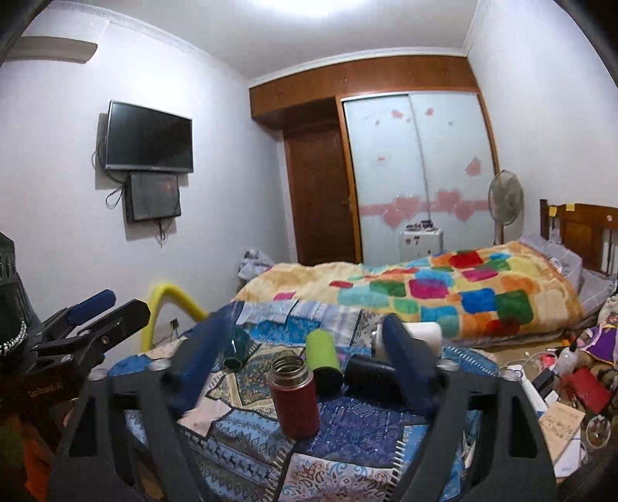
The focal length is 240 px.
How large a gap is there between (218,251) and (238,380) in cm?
161.4

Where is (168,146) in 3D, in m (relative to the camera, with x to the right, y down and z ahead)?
(-0.891, -0.728, 1.288)

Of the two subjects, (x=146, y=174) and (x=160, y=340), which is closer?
(x=146, y=174)

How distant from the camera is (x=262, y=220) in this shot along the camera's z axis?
2.616m

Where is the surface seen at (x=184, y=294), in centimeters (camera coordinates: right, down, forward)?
(-80.4, 26.0, 148.1)

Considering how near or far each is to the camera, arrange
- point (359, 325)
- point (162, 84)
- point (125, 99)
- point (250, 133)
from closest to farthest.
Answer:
point (359, 325), point (125, 99), point (162, 84), point (250, 133)

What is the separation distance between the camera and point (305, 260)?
323.6cm

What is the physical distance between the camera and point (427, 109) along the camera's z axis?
69.51 inches

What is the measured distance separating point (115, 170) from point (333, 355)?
4.564 feet

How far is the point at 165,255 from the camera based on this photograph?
4.557 ft

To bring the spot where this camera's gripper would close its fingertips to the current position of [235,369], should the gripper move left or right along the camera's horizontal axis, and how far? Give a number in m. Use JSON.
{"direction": "left", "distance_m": 0.149}

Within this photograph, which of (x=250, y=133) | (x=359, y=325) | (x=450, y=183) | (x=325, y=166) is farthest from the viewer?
(x=325, y=166)

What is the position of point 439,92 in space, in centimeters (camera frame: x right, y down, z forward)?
(136.1, -162.7, 166.0)

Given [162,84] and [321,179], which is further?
[321,179]

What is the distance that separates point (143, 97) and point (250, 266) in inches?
64.72

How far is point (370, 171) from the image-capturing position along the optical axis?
84.61 inches

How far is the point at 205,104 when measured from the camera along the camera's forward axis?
1.687m

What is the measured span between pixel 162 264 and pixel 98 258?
0.468m

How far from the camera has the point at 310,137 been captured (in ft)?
9.348

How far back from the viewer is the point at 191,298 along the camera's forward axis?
5.209 feet

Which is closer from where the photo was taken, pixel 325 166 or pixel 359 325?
pixel 359 325

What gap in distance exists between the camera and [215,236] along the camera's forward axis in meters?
1.878

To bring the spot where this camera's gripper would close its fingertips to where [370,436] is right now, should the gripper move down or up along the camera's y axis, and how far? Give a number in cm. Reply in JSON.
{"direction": "down", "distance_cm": 22.2}

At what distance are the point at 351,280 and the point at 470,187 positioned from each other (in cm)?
174.6

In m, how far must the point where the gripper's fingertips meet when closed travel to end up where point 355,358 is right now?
0.301

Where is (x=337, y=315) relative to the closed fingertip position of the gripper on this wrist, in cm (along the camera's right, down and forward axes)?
(11.3, 15.4, 61.6)

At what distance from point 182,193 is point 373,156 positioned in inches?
68.32
